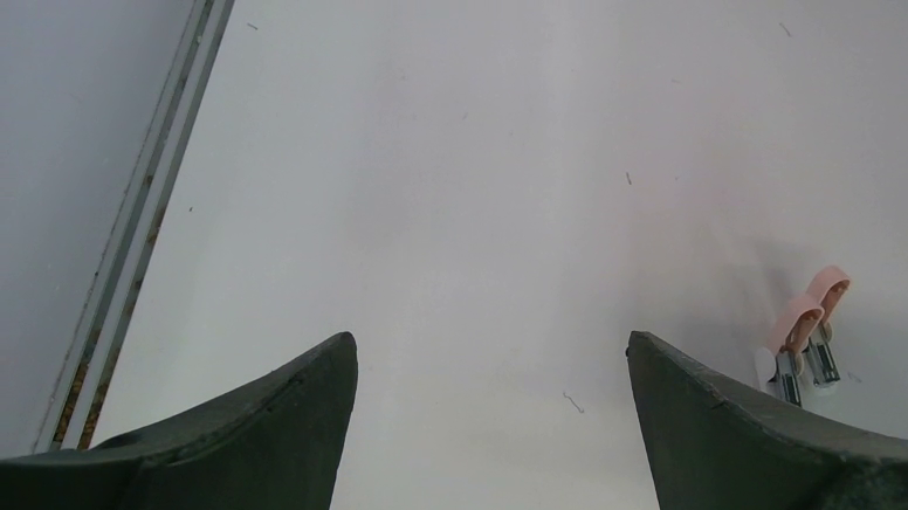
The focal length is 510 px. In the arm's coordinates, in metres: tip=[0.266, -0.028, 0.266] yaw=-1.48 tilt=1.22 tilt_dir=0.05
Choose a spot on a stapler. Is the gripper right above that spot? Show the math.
Stapler: at (809, 335)
Spot straight below the gripper: (468, 417)
Gap right in the picture: about 0.265 m
Gap up in the picture: about 0.058 m
Picture right, in the arm's axes = (cos(yaw), sin(yaw)) = (cos(-1.48), sin(-1.48)) = (0.091, -0.996)
Picture up, in the arm's axes = (-sin(yaw), cos(yaw)) = (0.996, 0.091)
Move = gap right * picture right + gap up * picture up = 0.265 * (0.091, -0.996) + 0.058 * (0.996, 0.091) = (0.082, -0.259) m
New position = tip + move = (0.266, -0.028) + (0.082, -0.259) = (0.348, -0.287) m
Length of the move = sqrt(0.082^2 + (-0.259)^2) = 0.272 m
Lined up (within 0.02 m)? 0.272 >= 0.02, so no
